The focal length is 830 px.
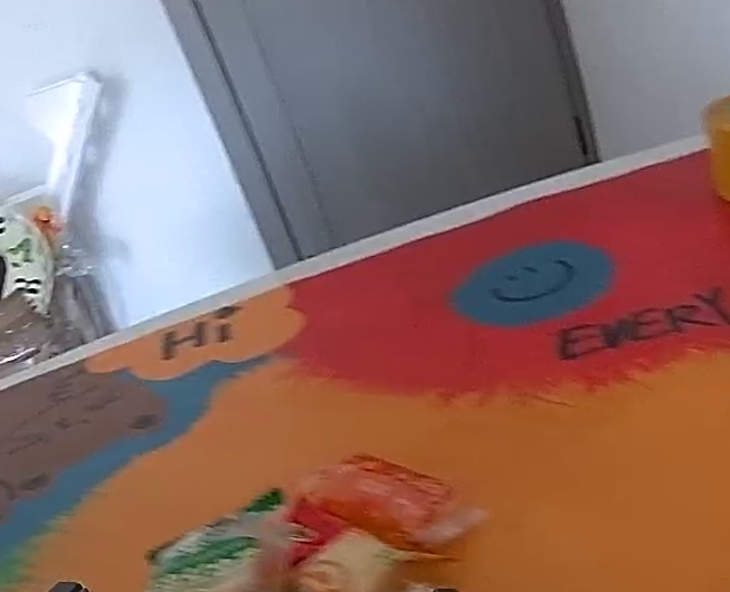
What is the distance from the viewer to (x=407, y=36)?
6.114 ft

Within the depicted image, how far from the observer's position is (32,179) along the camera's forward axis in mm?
1822

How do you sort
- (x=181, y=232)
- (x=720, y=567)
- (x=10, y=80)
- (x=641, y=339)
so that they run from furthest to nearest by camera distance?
(x=181, y=232)
(x=10, y=80)
(x=641, y=339)
(x=720, y=567)

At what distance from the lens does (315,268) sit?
0.574m

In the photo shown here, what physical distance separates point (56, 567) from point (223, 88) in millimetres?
1612

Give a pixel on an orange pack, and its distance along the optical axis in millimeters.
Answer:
(379,499), 306 millimeters

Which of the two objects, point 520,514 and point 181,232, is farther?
point 181,232

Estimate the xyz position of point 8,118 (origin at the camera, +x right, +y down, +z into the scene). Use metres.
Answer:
(-0.805, -0.429, 1.785)

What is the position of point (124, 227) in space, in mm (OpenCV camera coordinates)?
(-568, -172, 1946)

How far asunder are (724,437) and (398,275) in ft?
0.829

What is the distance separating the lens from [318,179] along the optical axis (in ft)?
6.470

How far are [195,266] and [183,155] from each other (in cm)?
28.1

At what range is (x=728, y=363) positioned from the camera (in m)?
0.350

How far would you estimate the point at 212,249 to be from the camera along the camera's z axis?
2.004m

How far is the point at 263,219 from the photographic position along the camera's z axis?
1992 millimetres

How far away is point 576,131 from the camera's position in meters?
2.009

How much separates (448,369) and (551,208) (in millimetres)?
177

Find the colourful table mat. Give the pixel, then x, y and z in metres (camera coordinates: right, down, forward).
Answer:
[618,493], at (0.098, 0.072, 0.304)
